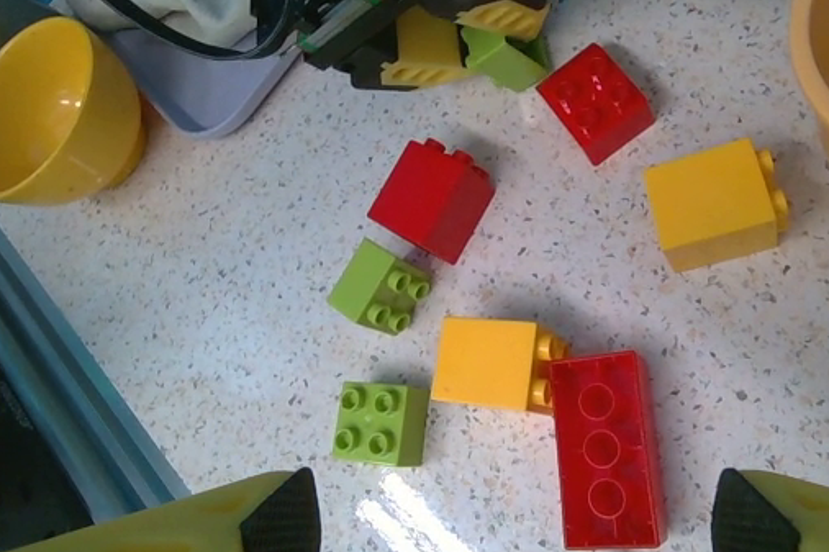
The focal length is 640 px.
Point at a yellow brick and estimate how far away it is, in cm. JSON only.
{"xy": [716, 200], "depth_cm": 21.6}
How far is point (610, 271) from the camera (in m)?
0.257
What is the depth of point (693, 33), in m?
0.271
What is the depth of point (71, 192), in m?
0.359
